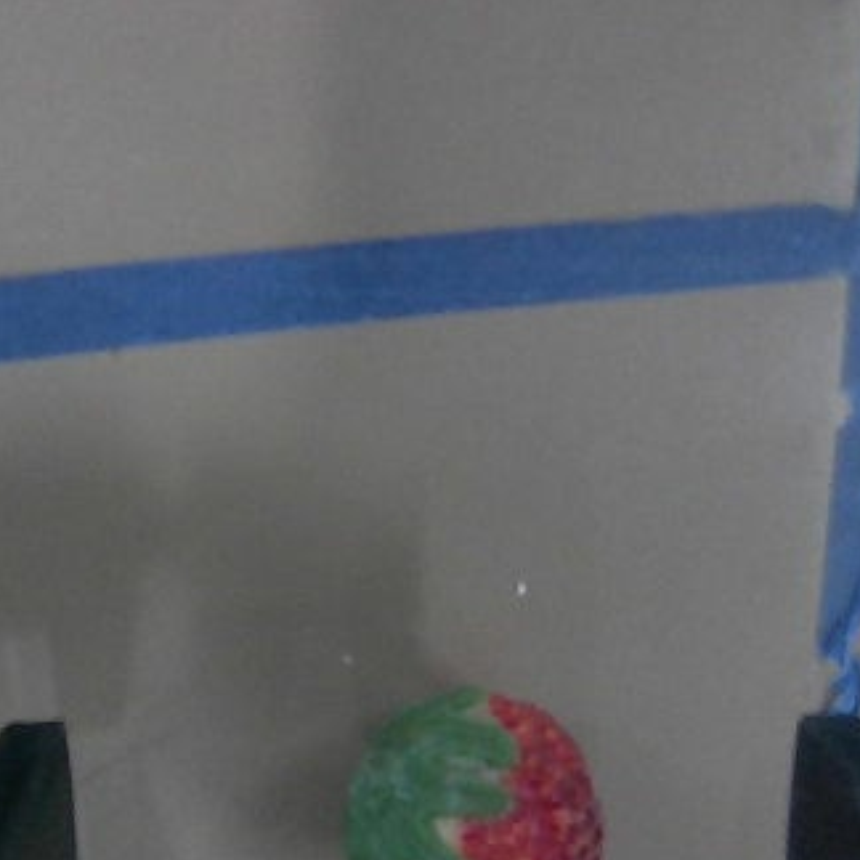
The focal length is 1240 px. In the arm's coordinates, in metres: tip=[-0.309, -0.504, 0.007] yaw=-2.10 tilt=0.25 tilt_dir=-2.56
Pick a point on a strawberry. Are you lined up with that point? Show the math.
Strawberry: pixel (473, 813)
Going straight down, the gripper lands at: (429, 758)
Gap right in the picture ~ 0.002 m
Gap up in the picture ~ 0.000 m
Picture right, in the arm's axes = (cos(yaw), sin(yaw)) = (cos(-2.10), sin(-2.10)) = (-0.505, -0.863)
Picture up, in the arm's axes = (-sin(yaw), cos(yaw)) = (0.863, -0.505)
Move = gap right * picture right + gap up * picture up = 0.002 * (-0.505, -0.863) + 0.000 * (0.863, -0.505) = (-0.001, -0.002) m
Goal = tip + move = (-0.309, -0.504) + (-0.001, -0.002) = (-0.310, -0.506) m
Length of the move = sqrt((-0.001)**2 + (-0.002)**2) = 0.002 m
Lined up (within 0.02 m)? 0.002 < 0.02, so yes
